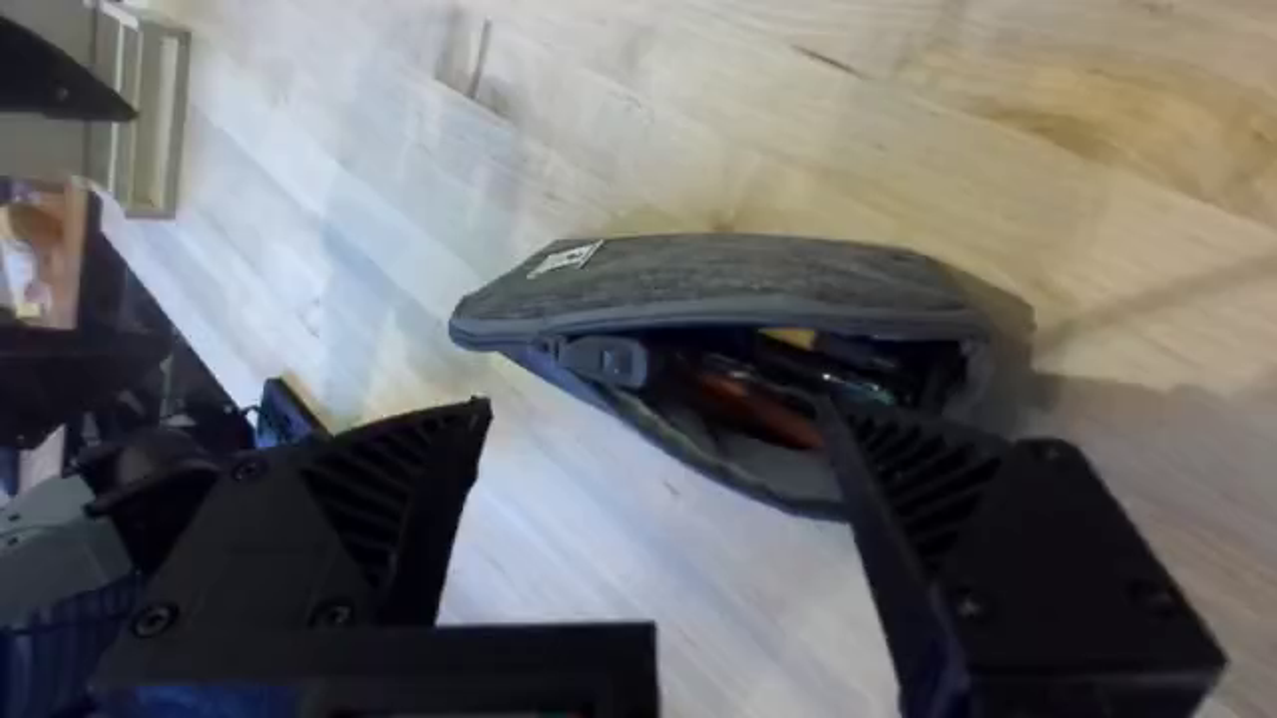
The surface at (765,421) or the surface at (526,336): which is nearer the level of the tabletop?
The one that's lower is the surface at (765,421).
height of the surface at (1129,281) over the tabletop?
Relative to the tabletop, the height of the surface at (1129,281) is 0 mm.
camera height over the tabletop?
The lens's height over the tabletop is 290 mm.
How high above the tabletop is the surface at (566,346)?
The surface at (566,346) is 98 mm above the tabletop.
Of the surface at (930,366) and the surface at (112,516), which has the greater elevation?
The one that's higher is the surface at (112,516).
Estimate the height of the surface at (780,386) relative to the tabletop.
Measured up from the tabletop, the surface at (780,386) is at 37 mm.
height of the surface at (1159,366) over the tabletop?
The surface at (1159,366) is 0 mm above the tabletop.
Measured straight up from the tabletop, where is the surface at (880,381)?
Measured up from the tabletop, the surface at (880,381) is at 27 mm.
